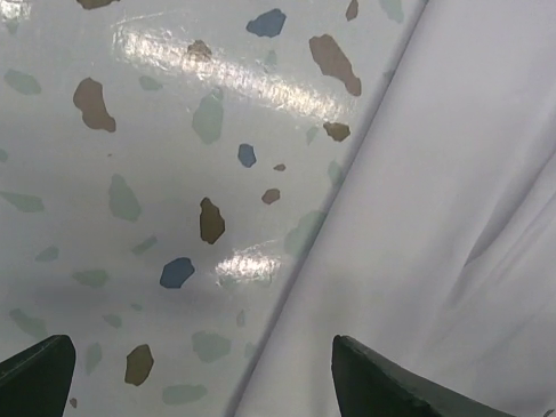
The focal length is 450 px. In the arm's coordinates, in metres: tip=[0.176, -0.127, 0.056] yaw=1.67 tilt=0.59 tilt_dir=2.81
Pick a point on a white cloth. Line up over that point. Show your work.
White cloth: pixel (442, 262)
Going straight down, the gripper lands at: (174, 295)
Error right in the picture ≈ 0.140 m
Error up in the picture ≈ 0.004 m
Picture right, in the arm's axes = (cos(yaw), sin(yaw)) = (cos(1.67), sin(1.67)) = (-0.099, 0.995)
Picture up, in the arm's axes = (-sin(yaw), cos(yaw)) = (-0.995, -0.099)
Move = error right × picture right + error up × picture up = 0.140 × (-0.099, 0.995) + 0.004 × (-0.995, -0.099) = (-0.018, 0.139) m
Goal = tip + move = (0.176, -0.127) + (-0.018, 0.139) = (0.158, 0.012) m
Distance to move = √((-0.018)² + 0.139²) = 0.140 m
Lined up before moving (within 0.02 m)? 0.140 ≥ 0.02, so no
